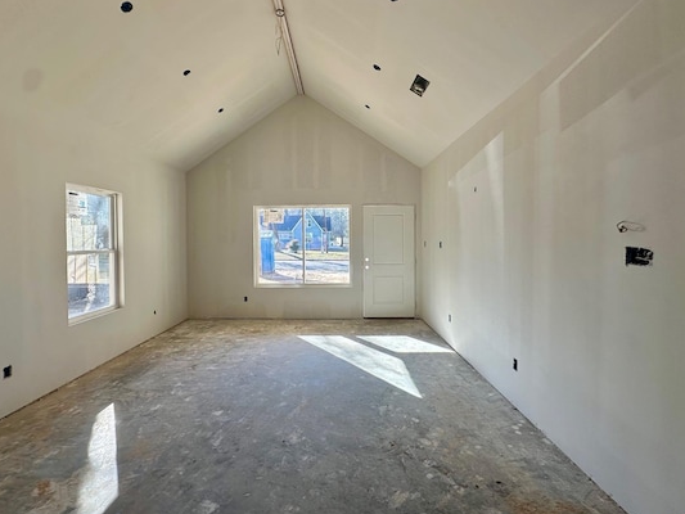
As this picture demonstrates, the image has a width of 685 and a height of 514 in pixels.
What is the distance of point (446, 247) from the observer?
17.5 ft

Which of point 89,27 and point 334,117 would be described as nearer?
point 89,27

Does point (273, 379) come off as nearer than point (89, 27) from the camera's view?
No

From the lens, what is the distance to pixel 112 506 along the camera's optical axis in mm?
2034

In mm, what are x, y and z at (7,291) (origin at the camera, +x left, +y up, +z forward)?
(2775, -279, 3031)

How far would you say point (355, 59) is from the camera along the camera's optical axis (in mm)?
4306

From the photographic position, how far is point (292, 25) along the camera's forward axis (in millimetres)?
4283

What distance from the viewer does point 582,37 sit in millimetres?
2283

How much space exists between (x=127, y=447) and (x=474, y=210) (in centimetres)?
378

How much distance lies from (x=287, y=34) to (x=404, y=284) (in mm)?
4402

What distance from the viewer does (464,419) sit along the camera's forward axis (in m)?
3.13

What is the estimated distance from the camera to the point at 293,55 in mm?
5139

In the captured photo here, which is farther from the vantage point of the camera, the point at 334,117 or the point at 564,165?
the point at 334,117

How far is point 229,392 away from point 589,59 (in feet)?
12.3

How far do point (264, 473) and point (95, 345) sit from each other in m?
3.01

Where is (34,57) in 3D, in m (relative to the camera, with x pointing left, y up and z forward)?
(2.38, 1.54, 2.77)

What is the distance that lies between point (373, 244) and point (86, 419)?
490 cm

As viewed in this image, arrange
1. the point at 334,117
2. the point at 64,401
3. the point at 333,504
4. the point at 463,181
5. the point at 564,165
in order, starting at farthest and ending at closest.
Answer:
the point at 334,117 → the point at 463,181 → the point at 64,401 → the point at 564,165 → the point at 333,504

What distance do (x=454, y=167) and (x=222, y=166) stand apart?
4.09 m

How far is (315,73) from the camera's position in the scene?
17.9 feet

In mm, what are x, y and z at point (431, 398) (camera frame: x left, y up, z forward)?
(-787, -1268, 3511)

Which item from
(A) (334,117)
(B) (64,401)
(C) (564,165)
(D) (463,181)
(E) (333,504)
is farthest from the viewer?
(A) (334,117)

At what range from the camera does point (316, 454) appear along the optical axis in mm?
2586
